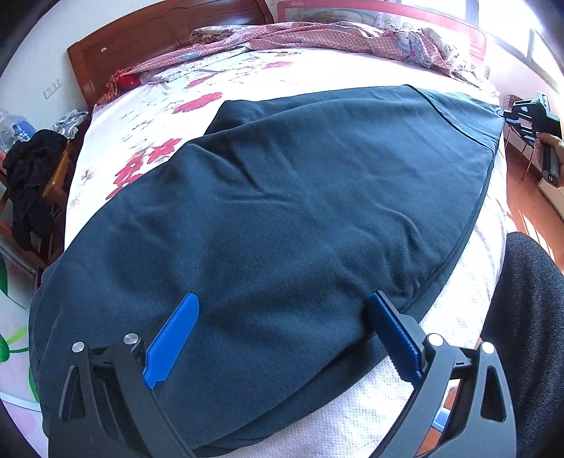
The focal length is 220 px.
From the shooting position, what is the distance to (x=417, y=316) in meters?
0.112

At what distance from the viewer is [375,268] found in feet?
0.386

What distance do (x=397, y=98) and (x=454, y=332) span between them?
30.3 centimetres

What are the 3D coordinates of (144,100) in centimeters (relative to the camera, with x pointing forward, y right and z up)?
(49.3, -44.4, 44.2)

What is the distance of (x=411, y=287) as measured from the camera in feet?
0.375

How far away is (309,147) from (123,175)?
0.246 m

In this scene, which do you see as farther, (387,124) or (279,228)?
(387,124)

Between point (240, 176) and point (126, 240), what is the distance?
0.325 ft

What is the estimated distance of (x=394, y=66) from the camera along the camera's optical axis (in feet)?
1.527

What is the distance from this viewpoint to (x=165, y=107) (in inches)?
14.62

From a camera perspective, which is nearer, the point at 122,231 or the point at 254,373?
the point at 254,373

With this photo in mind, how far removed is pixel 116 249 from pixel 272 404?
0.466 ft

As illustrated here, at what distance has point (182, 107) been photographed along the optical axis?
0.344 m

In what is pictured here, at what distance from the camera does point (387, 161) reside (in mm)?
171

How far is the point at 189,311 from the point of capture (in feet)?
0.322

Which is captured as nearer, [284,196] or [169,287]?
[169,287]

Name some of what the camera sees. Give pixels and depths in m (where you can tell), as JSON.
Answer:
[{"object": "bed", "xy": [370, 423]}, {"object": "dark pants", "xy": [300, 211], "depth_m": 0.141}]

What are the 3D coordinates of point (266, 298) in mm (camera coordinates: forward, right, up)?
(109, -8, -32)
